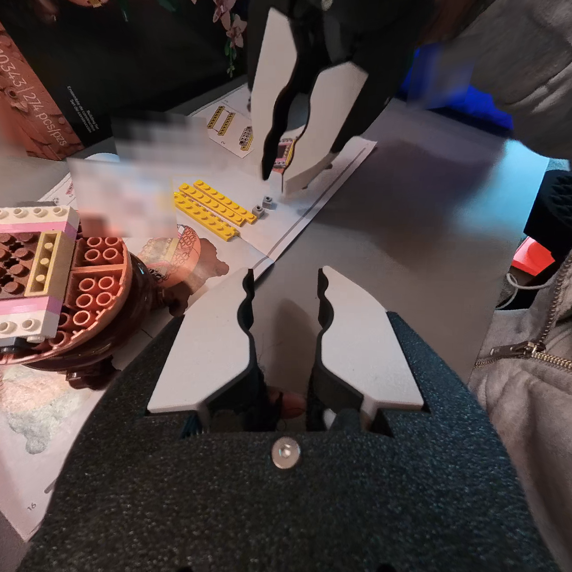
The distance from the camera to pixel (4, 307) is 0.096 m.
Along the camera's viewing axis, pixel (385, 462) is 0.048 m out.
From pixel (1, 518) to pixel (54, 390) it is 0.057 m.
Between pixel (56, 72) and pixel (54, 390), the one more in the foreground is pixel (54, 390).
From the lens, pixel (1, 518) is about 0.116 m away.
The range from the camera to pixel (332, 124) is 0.142 m.
In this image, the depth of pixel (211, 326) is roughly 0.087 m.
The direct distance between pixel (4, 307) and pixel (56, 72) works out to 0.189 m.
